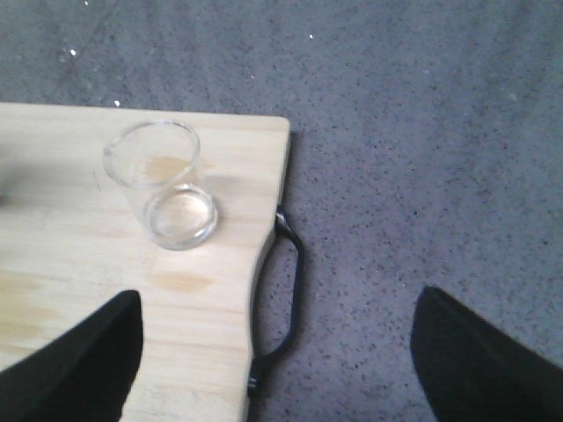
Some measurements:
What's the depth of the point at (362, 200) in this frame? approx. 0.291 m
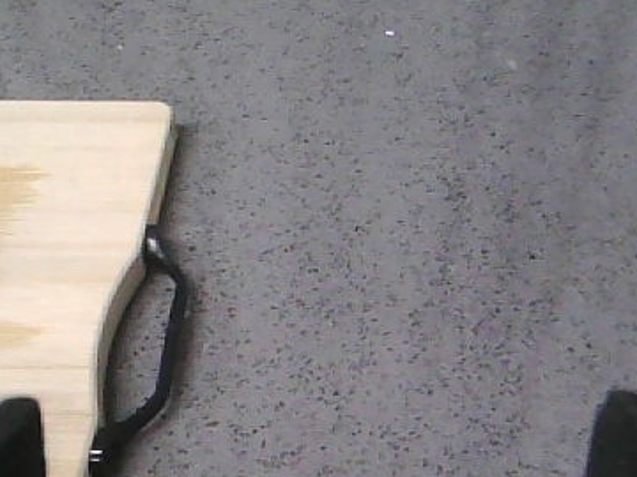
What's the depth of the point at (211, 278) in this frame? approx. 0.365 m
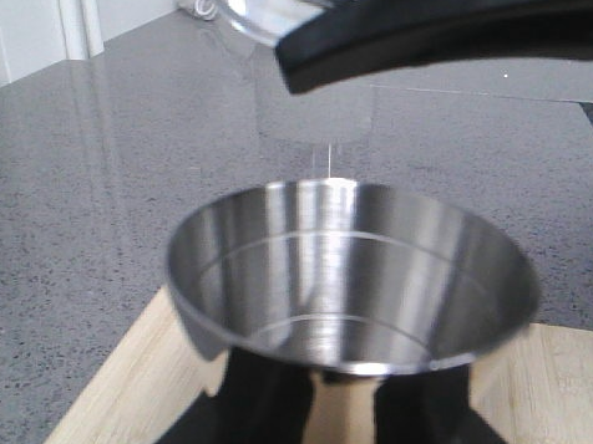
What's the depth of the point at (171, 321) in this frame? approx. 0.306 m
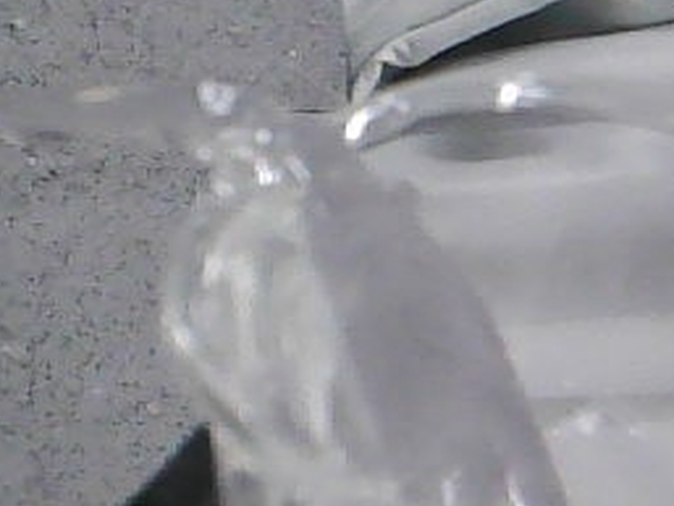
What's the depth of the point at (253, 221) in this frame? approx. 0.122 m
